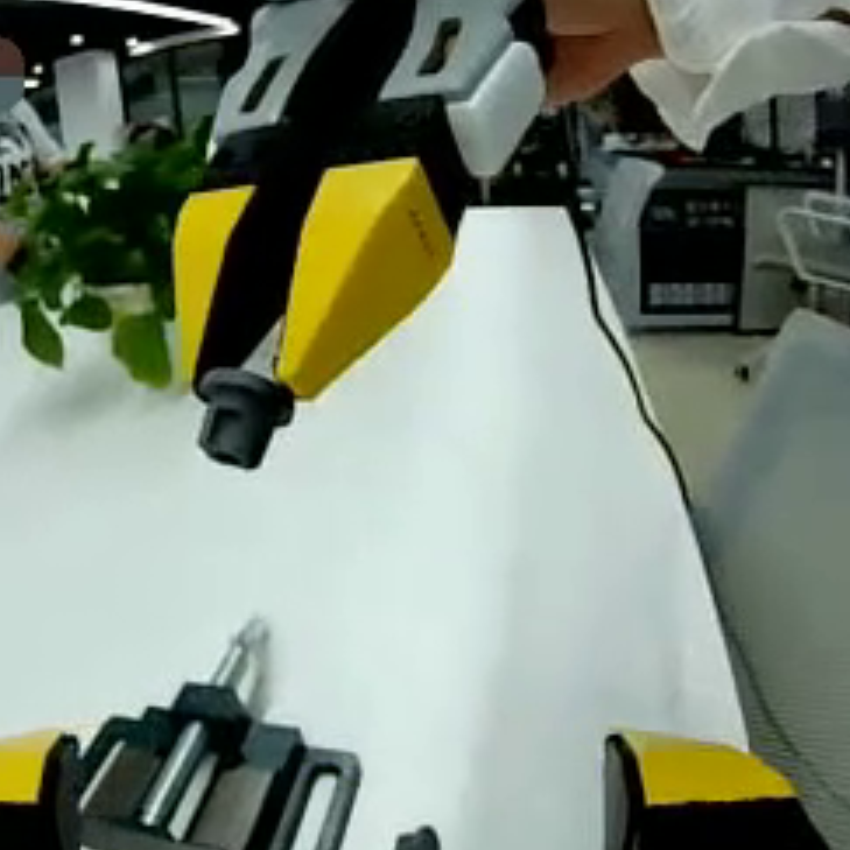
(1) Which word wrongly describes where the stoppers is relative to the vise, right or left? Answer in JSON.
Solution: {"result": "left"}
(2) Turn the photo upside down with a half-turn. Is the vise then to the left or right of the stoppers? Answer in JSON.
Solution: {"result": "right"}
(3) When adding a border on one side to centre the rubber stopper, which side is left without a border, left or right? Answer in JSON.
Solution: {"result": "right"}
(4) If you moved straight from the lens to each object at the same pace, which trip, to the stoppers or the rubber stopper, would be slower? Answer in JSON.
Solution: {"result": "the stoppers"}
(5) Hooking the rubber stopper and towing it leftward across the picture would take it which way, toward the centre or away from the centre? Answer in JSON.
Solution: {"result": "away from the centre"}
